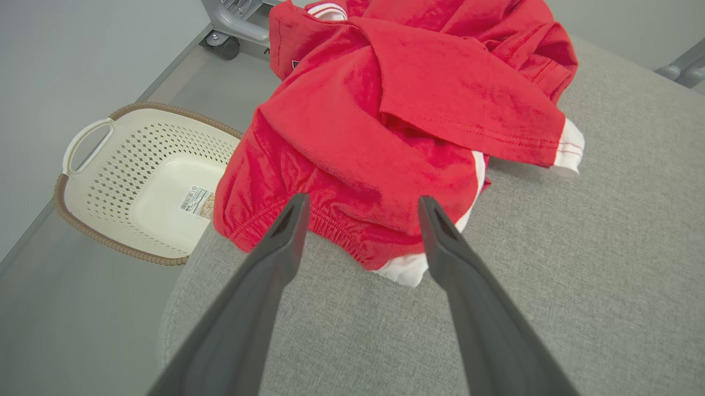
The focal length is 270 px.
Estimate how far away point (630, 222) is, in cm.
18.8
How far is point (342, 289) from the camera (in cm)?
17.5
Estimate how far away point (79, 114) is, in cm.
46.8
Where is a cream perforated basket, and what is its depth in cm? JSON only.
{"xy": [118, 171], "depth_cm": 48.7}
